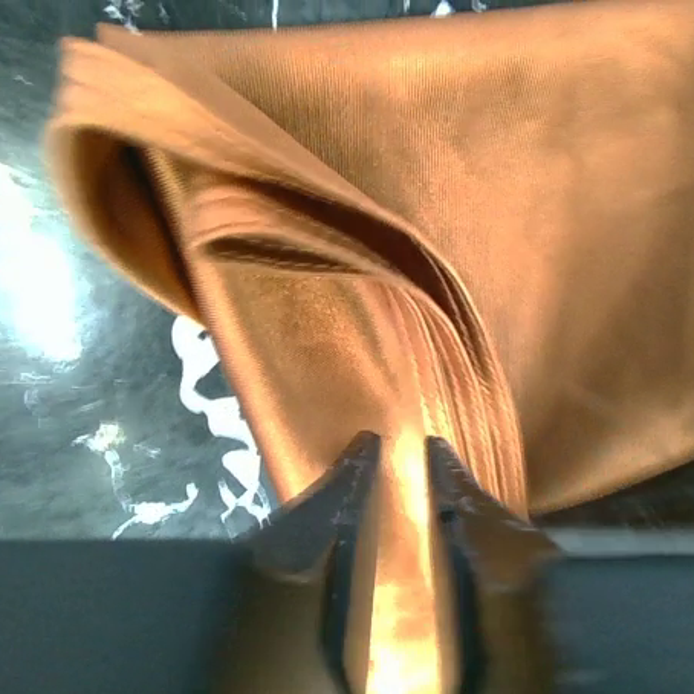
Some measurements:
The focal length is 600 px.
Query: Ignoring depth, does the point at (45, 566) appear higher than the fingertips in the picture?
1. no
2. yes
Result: 1.
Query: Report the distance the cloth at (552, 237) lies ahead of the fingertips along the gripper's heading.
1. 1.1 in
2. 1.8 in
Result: 2.
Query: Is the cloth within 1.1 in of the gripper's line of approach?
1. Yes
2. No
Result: 2.
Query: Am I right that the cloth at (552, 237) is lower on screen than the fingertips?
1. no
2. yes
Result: 1.
